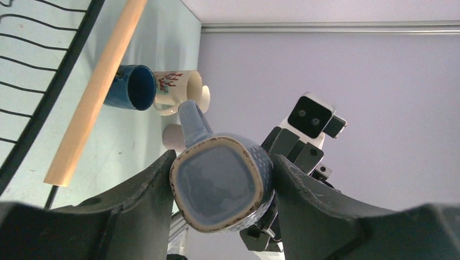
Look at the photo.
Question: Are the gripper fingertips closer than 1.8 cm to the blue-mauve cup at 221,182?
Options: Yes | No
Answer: No

